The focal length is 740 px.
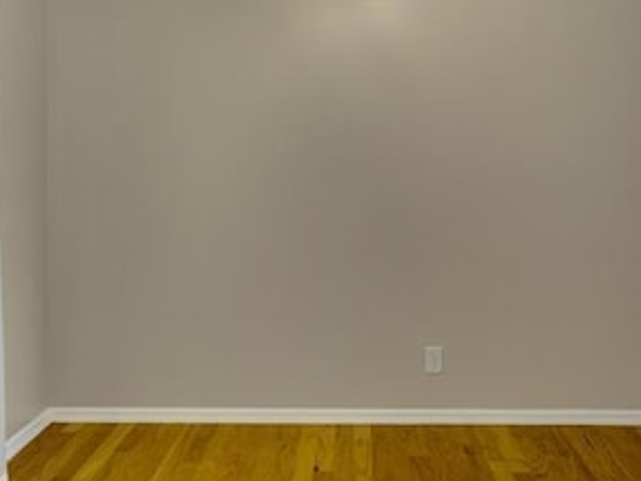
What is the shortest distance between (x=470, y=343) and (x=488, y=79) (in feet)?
4.07

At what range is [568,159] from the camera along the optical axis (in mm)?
3418

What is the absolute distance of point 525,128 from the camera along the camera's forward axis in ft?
11.2

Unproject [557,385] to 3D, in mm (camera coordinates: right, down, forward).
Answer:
(1115, 669, 3565)

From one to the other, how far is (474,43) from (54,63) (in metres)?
1.99

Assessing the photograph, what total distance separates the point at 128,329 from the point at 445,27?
2.07m

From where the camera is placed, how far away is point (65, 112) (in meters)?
3.53

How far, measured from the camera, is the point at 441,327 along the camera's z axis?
355 centimetres

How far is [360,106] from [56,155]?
1.46 metres

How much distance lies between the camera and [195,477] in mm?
3077

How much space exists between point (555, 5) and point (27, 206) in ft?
8.49

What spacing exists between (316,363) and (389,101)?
1282 mm

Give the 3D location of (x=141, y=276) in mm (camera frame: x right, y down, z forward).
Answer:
(-843, 157, 3600)

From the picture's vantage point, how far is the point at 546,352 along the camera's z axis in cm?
354

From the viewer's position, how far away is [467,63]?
11.1 feet

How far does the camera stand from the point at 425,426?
11.7ft

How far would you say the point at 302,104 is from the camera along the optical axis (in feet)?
11.3

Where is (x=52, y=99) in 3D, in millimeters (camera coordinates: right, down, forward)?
(-1274, -677, 3522)
